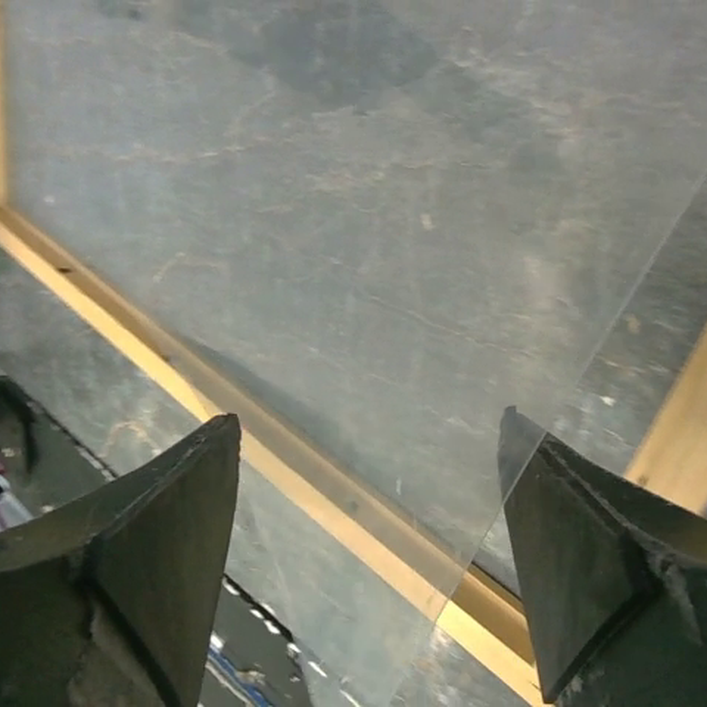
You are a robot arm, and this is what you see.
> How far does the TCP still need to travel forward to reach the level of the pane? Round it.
Roughly 0.10 meters.
